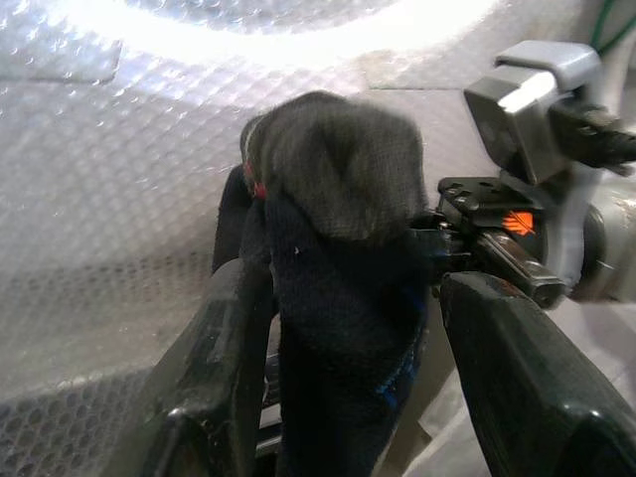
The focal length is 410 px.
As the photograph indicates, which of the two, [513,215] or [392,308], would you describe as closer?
[392,308]

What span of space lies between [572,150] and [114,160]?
19.1cm

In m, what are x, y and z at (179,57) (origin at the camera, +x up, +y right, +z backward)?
(0.087, -0.069, -0.193)

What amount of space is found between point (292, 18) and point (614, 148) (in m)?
0.177

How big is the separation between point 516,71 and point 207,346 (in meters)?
0.138

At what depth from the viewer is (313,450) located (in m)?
0.118

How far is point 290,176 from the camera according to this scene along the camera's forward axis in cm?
10.1

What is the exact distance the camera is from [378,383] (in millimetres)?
108

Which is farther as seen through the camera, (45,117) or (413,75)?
(413,75)

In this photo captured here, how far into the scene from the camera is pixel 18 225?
18.6cm

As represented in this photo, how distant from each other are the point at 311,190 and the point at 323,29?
0.169m

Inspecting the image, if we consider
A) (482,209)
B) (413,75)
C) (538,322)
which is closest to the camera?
(538,322)

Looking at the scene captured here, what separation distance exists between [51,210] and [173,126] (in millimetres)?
70

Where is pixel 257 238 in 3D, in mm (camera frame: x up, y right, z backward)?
(-1, -19, -119)

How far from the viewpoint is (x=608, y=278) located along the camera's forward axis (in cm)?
16.8

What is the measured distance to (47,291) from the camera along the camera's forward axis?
209 millimetres

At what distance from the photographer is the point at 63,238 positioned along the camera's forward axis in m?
0.198

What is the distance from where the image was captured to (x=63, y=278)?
0.686 feet

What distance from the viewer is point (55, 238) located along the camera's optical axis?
0.197 m

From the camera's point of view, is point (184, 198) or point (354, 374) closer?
point (354, 374)

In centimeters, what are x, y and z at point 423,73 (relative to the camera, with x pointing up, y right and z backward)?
(10.5, 6.6, -25.7)

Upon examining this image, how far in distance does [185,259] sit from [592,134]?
0.671 ft

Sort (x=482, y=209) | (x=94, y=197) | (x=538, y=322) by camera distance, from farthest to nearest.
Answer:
(x=94, y=197) > (x=482, y=209) > (x=538, y=322)
